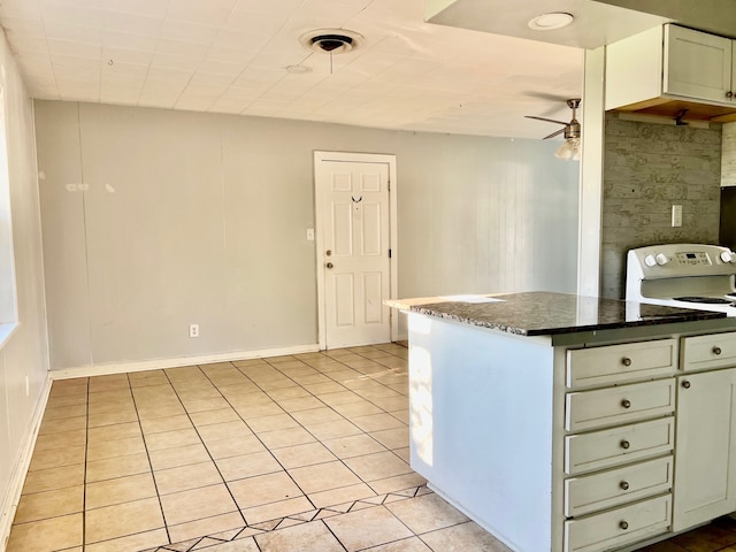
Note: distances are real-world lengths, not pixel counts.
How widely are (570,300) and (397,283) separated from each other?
3462mm

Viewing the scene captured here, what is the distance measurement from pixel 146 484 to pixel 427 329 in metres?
1.53

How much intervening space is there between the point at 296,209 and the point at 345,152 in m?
0.78

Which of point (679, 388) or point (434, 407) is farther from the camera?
point (434, 407)

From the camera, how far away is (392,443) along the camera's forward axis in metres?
3.00

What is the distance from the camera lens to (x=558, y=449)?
5.56 ft

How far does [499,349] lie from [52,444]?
2.62m

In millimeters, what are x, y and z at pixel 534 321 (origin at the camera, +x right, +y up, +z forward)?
(551, -151, 1789)

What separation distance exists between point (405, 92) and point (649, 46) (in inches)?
80.1

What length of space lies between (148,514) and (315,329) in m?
3.17

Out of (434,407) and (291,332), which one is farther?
(291,332)

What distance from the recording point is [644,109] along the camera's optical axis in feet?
8.57

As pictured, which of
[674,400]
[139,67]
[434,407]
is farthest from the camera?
[139,67]

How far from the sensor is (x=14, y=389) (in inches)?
103

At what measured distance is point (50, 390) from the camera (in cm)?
408

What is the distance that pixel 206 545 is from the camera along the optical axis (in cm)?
203

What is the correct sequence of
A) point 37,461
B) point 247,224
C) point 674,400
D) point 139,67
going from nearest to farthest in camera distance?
point 674,400, point 37,461, point 139,67, point 247,224

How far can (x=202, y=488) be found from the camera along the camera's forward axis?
8.23 feet

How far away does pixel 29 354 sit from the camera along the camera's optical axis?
3246 mm

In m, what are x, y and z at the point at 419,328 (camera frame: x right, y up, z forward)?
(0.22, -0.23, 2.34)

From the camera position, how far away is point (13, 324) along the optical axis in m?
2.73

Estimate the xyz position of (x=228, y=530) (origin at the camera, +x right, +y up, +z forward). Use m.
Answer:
(-0.55, -1.01, 2.14)

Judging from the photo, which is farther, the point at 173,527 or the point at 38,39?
the point at 38,39
